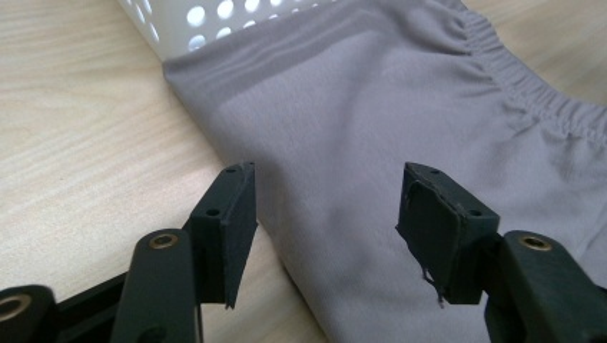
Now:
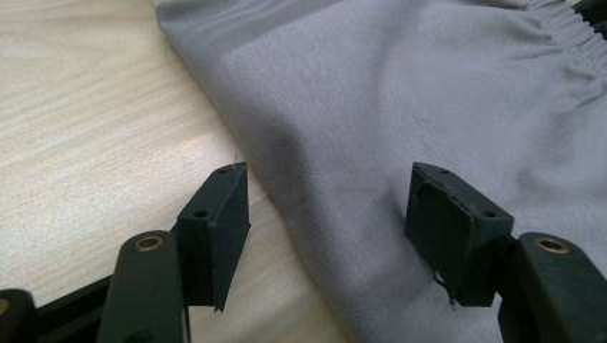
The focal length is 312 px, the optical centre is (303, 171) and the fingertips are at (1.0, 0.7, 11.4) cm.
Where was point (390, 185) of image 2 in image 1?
[359, 206]
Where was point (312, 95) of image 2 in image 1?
[291, 137]
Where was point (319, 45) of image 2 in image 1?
[297, 94]
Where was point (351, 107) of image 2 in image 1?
[323, 145]
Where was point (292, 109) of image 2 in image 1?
[276, 149]
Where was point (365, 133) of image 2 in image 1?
[335, 165]
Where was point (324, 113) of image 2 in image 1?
[301, 151]
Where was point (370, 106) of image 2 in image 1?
[339, 143]
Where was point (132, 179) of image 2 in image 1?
[146, 207]
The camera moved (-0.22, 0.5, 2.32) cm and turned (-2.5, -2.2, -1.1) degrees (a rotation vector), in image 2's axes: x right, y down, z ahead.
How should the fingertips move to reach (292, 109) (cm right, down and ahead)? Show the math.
Match in image 1: (276, 149)
Lens distortion: small
Corrected for the turn = (276, 149) rotated by (2.5, 2.2, 1.1) degrees = (289, 135)
Shift in y = 135 − 109 = 26 px
Pixels from centre = 135 − 171 = -36 px
Depth = (focal length × move down − pixels from centre × move ahead) ÷ shift = (312 × 0.5 − (-36) × 2.32) ÷ 26 = (156 − (-83.52)) ÷ 26 = 239.52 ÷ 26 = 9.2 cm
Right of the camera = (x − centre x) × depth ÷ focal length = (292 − 303) × 9.2 ÷ 312 = -0.3 cm
Down from the camera = (y − centre y) × depth ÷ focal length = (109 − 171) × 9.2 ÷ 312 = -1.8 cm
From the fingertips = (right, down, depth) − fingertips = (-0.3, -1.8, 9.2) − (1.0, 0.7, 11.4) = (-1.3, -2.5, -2.2) cm
Would the fingertips close on that exact spot? no
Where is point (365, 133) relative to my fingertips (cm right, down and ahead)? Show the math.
Match in image 1: (335, 165)
Lens distortion: small
Corrected for the turn = (335, 165) rotated by (2.5, 2.2, 1.1) degrees = (347, 152)
Shift in y = 152 − 133 = 19 px
Pixels from centre = 152 − 171 = -19 px
Depth = (focal length × move down − pixels from centre × move ahead) ÷ shift = (312 × 0.5 − (-19) × 2.32) ÷ 19 = (156 − (-44.08)) ÷ 19 = 200.08 ÷ 19 = 10.5 cm
Right of the camera = (x − centre x) × depth ÷ focal length = (365 − 303) × 10.5 ÷ 312 = 2.1 cm
Down from the camera = (y − centre y) × depth ÷ focal length = (133 − 171) × 10.5 ÷ 312 = -1.3 cm
From the fingertips = (right, down, depth) − fingertips = (2.1, -1.3, 10.5) − (1.0, 0.7, 11.4) = (1.1, -2.0, -0.9) cm
Would the fingertips close on that exact spot? no
